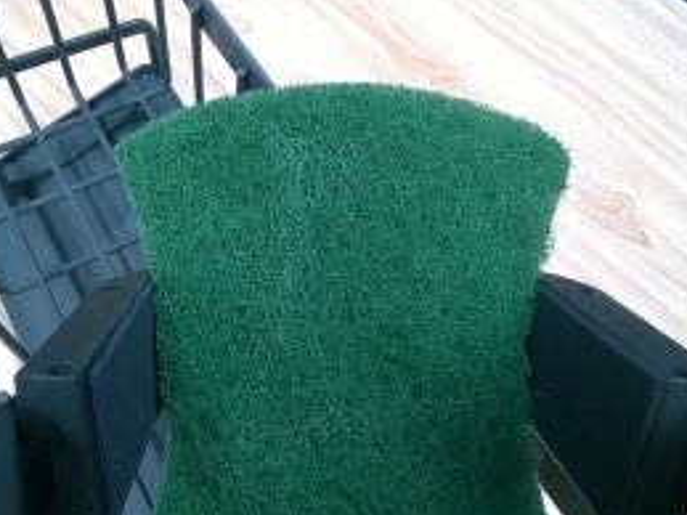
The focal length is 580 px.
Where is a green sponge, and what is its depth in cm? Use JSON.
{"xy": [346, 203], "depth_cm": 8.7}
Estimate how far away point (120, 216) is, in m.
0.21
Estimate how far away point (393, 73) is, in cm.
29.7
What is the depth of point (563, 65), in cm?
31.2
